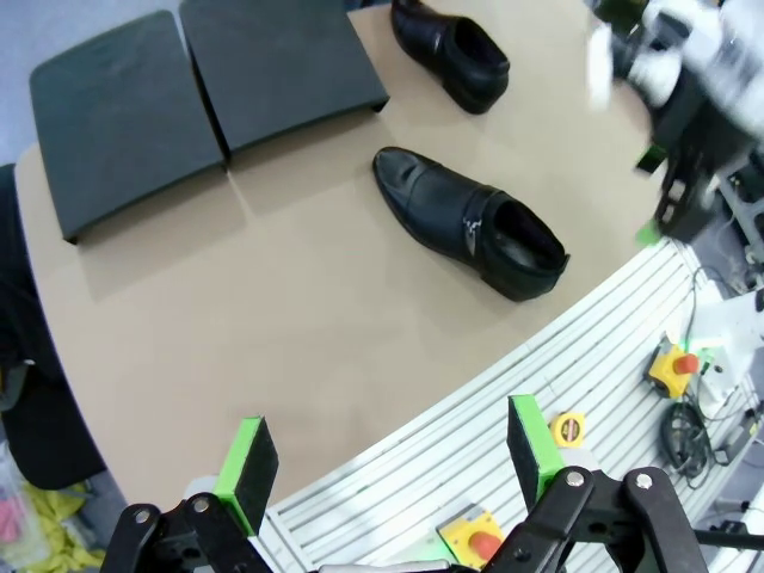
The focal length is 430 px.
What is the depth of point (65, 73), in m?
0.39
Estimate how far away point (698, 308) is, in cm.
75.8
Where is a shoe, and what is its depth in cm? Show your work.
Location: (466, 220)
Endpoints: (444, 253), (486, 187)
Span in pixels = sqrt((486 - 444)**2 + (253 - 187)**2) = 78 px
Real span ~ 9.6 cm
Depth = focal length * real span / span in pixels = 430 * 9.6 / 78 = 52.9 cm
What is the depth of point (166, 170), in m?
0.44
